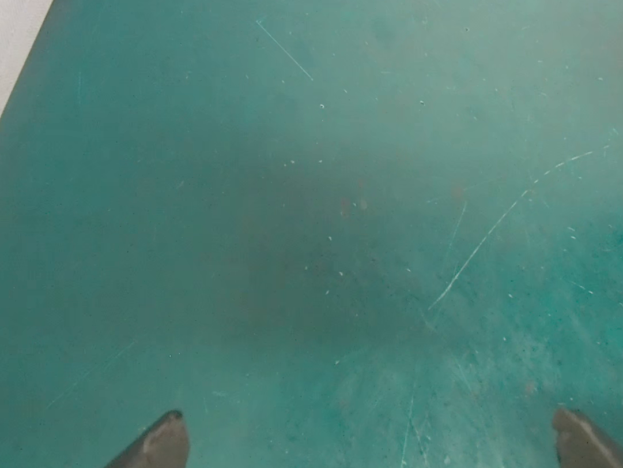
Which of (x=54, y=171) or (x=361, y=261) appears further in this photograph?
(x=54, y=171)

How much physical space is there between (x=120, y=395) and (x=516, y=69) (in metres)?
0.267

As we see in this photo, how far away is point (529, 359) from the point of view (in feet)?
0.584

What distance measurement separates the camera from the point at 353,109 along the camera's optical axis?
0.221 meters

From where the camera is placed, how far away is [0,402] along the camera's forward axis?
7.78 inches

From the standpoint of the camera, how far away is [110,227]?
0.706 feet

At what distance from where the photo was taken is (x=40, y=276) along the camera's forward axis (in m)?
0.212

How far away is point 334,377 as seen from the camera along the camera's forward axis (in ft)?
0.609

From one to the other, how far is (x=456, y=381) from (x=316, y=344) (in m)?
0.068

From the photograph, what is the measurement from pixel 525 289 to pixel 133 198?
0.208m

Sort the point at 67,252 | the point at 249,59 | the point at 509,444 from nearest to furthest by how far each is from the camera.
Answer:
1. the point at 509,444
2. the point at 67,252
3. the point at 249,59

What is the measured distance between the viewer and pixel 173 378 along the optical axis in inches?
7.59

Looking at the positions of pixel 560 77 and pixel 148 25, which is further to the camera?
pixel 148 25

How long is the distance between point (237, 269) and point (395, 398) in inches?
3.78

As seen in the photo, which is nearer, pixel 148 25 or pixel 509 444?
pixel 509 444

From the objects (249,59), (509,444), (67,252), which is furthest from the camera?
(249,59)

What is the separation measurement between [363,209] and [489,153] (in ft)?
0.258

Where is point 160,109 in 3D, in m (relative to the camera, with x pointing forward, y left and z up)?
(0.231, 0.082, 0.066)

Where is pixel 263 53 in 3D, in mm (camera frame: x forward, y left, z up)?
(236, 27, 101)

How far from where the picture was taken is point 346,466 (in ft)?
0.577

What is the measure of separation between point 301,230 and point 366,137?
0.062 meters

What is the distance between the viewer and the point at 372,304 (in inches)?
7.57

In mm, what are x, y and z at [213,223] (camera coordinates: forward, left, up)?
(211, 49, 6)
